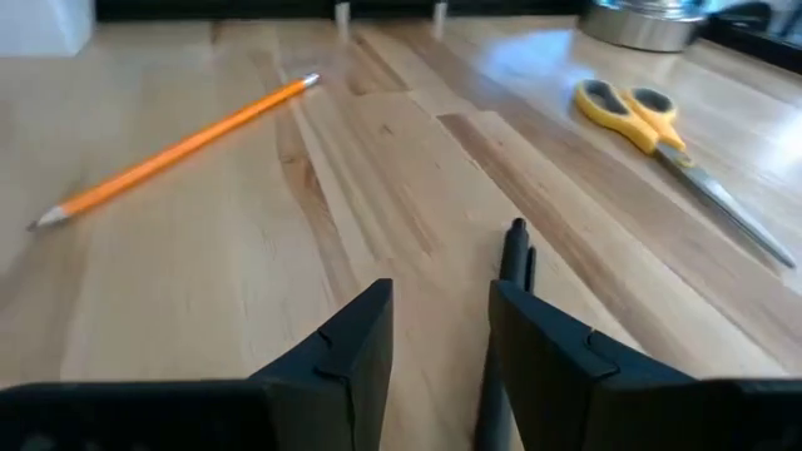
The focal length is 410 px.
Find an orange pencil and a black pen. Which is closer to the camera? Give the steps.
Orange pencil: at (177, 150), depth ≈ 20.5 cm
Black pen: at (514, 248), depth ≈ 16.9 cm
Compare the depths: 16.9 < 20.5
Answer: black pen
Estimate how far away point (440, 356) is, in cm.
13.5
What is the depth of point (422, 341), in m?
0.139
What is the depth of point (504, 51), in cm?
38.1
